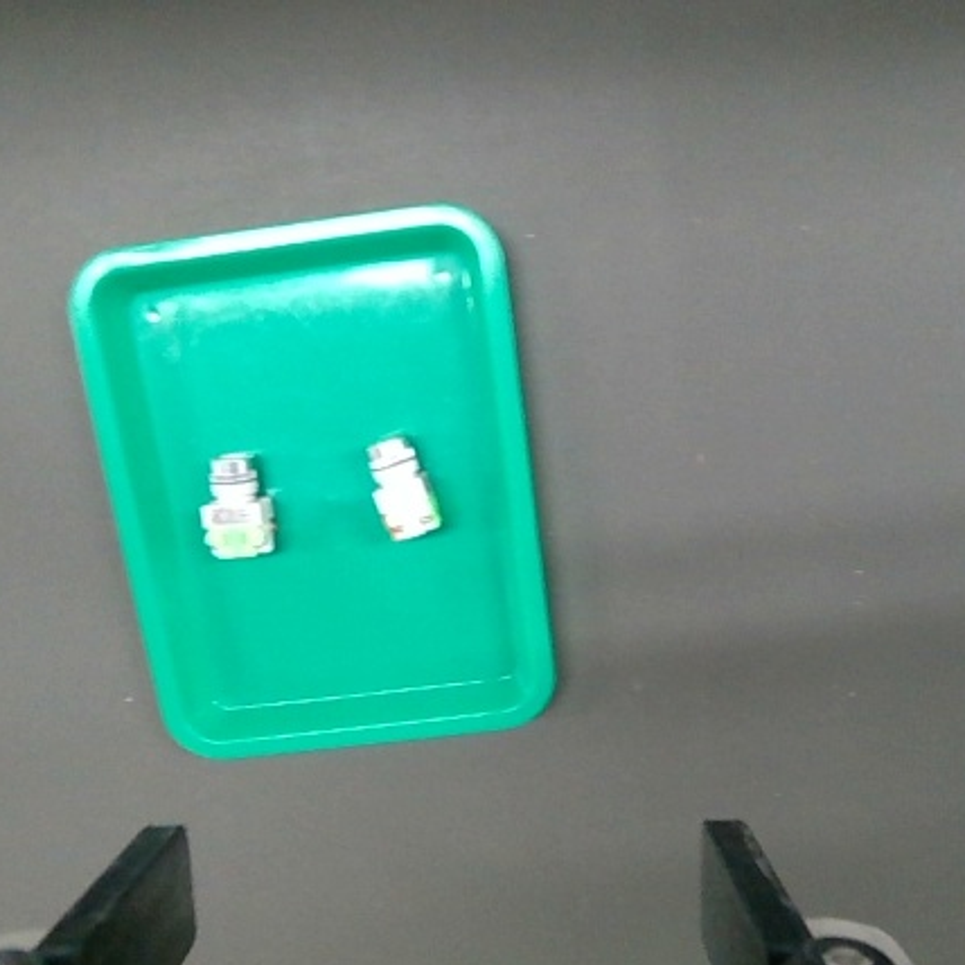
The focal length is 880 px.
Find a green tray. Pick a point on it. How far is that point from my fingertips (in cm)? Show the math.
Where the fingertips would meet: at (450, 881), depth ≈ 16.4 cm
Green tray: at (314, 339), depth ≈ 55.2 cm
Ahead = object depth − fingertip depth = 55.2 − 16.4 = 38.8 cm
Right of the fingertips ≈ -11.0 cm
Down from the fingertips ≈ -19.6 cm
Straight-line distance = √(ahead² + right² + down²) = √(38.8² + (-11.0)² + (-19.6)²) = 44.8 cm
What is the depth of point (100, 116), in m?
0.52
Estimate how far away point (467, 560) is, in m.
0.58
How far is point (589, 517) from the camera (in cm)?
57.7
